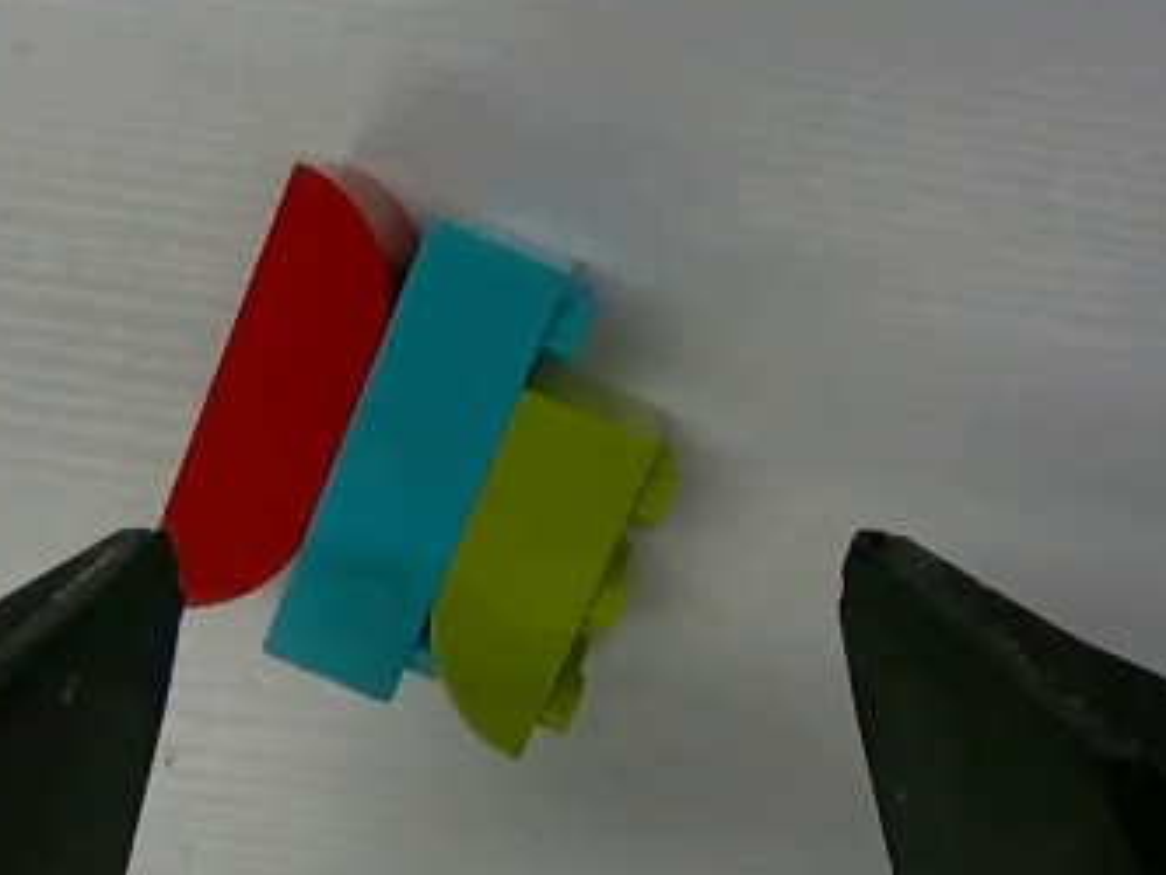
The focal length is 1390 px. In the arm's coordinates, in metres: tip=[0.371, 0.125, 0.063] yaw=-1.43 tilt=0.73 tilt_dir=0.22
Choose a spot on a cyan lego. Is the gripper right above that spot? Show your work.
Cyan lego: at (488, 306)
Where the gripper would land: (525, 499)
Gap right in the image ≈ -0.005 m
Gap up in the image ≈ 0.025 m
Image right, in the arm's axes = (cos(yaw), sin(yaw)) = (cos(-1.43), sin(-1.43)) = (0.140, -0.990)
Image up, in the arm's axes = (-sin(yaw), cos(yaw)) = (0.990, 0.140)
Move = gap right * image right + gap up * image up = -0.005 * (0.140, -0.990) + 0.025 * (0.990, 0.140) = (0.024, 0.008) m
Goal = tip + move = (0.371, 0.125) + (0.024, 0.008) = (0.395, 0.133) m
Distance to move = sqrt(0.024^2 + 0.008^2) = 0.025 m
Lined up (within 0.02 m)? 0.025 >= 0.02, so no
